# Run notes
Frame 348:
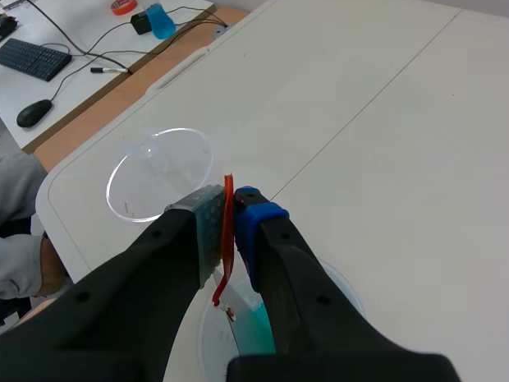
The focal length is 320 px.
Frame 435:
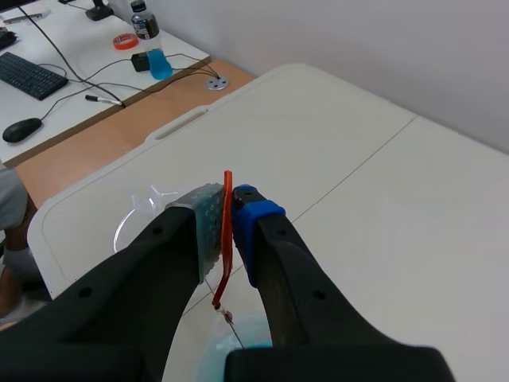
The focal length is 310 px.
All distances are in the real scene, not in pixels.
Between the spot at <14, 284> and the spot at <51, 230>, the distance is 0.793 metres.
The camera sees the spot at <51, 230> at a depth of 0.406 metres.
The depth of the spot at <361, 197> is 0.404 metres.
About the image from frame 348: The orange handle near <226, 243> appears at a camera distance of 0.124 metres.
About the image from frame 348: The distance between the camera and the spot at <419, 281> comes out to 0.250 metres.
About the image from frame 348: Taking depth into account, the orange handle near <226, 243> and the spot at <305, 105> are 0.291 metres apart.
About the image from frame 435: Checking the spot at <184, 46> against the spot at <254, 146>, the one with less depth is the spot at <254, 146>.
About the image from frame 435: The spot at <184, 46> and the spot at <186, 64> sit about 0.132 metres from each other.
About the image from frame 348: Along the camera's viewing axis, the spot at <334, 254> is 0.277 metres out.
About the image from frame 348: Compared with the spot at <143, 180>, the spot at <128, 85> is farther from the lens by 0.510 metres.
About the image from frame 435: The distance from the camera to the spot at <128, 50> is 1.147 metres.
